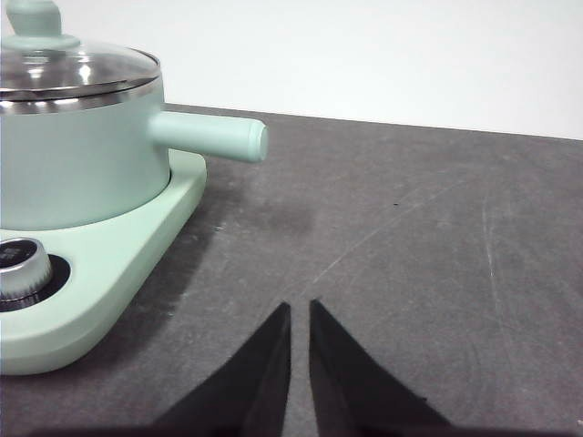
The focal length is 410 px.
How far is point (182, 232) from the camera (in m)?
0.383
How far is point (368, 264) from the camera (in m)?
0.359
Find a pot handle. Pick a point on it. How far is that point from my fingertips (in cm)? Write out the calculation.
Where the fingertips would meet: at (302, 315), depth ≈ 12.3 cm
Pot handle: at (235, 138), depth ≈ 28.8 cm
Forward = object depth − fingertip depth = 28.8 − 12.3 = 16.5 cm
Right of the fingertips ≈ -4.5 cm
Down from the fingertips ≈ -8.5 cm
Total distance = √(forward² + right² + down²) = √(16.5² + (-4.5)² + (-8.5)²) = 19.1 cm
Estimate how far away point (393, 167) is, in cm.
54.6
